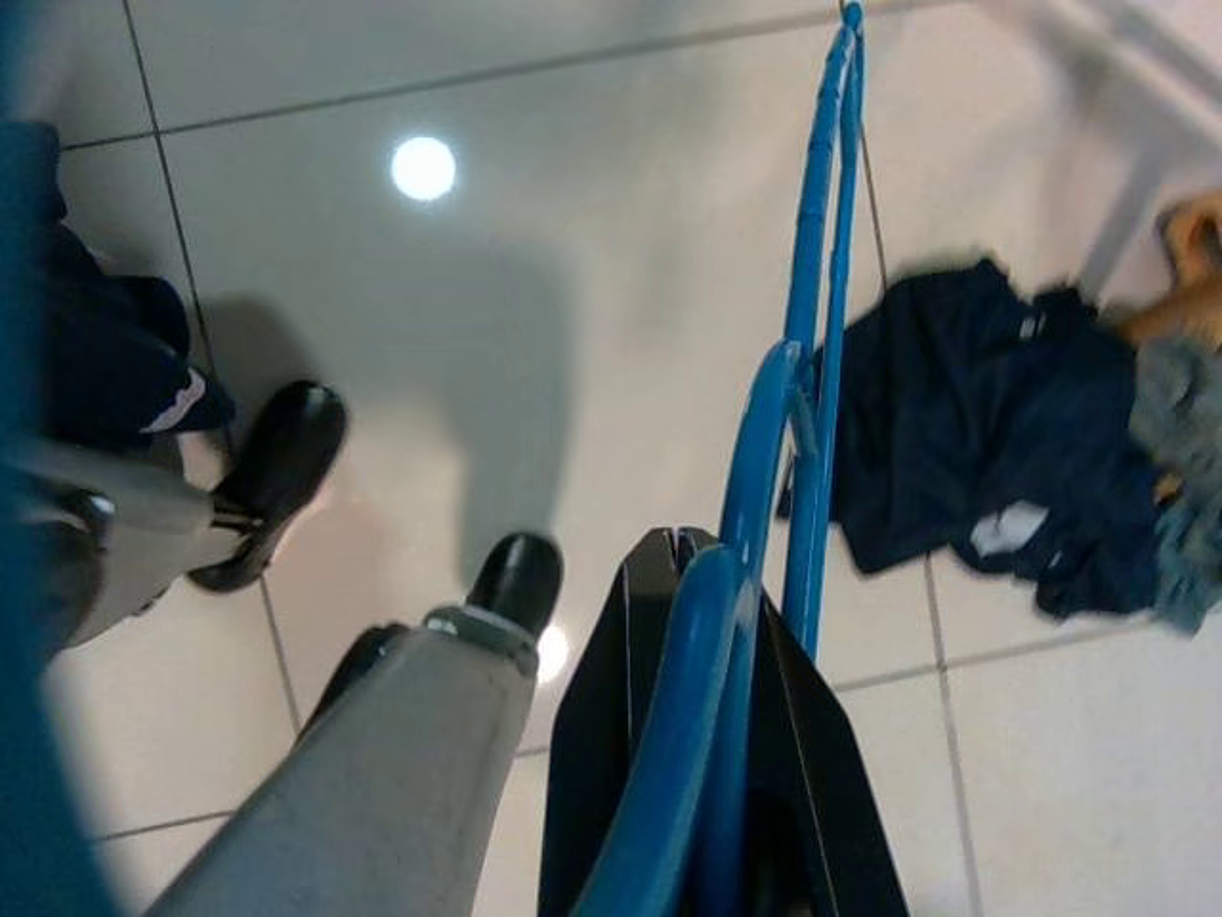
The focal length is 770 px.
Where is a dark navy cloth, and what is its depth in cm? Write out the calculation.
Position in the image: (986, 400)
Opposite edges: (994, 264), (994, 572)
Size in pixels = 572 - 264 = 308 px
Real size ~ 26.4 cm
Depth = focal length * real size / size in pixels = 770 * 26.4 / 308 = 66.0 cm
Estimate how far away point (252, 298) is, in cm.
65.5
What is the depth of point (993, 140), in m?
0.691
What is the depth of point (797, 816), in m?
0.068
